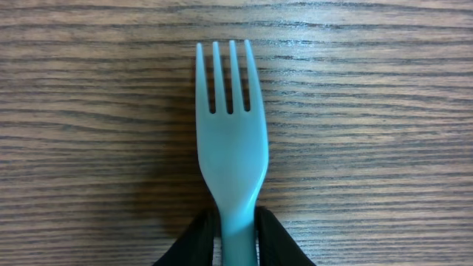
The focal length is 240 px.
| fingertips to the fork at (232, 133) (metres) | 0.036 |
